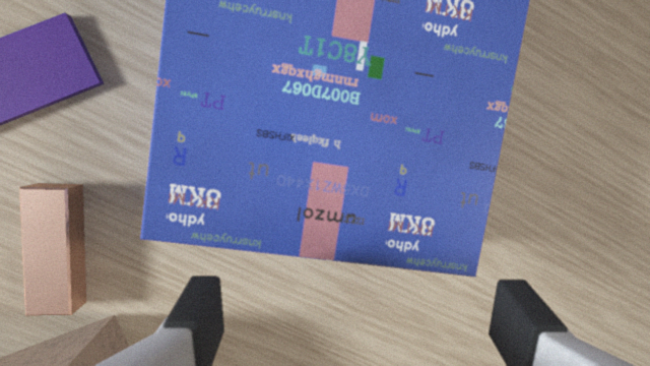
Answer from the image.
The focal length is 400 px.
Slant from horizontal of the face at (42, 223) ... 0°
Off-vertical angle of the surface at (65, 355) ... 0°
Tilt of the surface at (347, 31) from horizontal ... 0°
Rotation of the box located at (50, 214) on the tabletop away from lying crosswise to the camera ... 88°
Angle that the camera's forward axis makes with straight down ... 9°
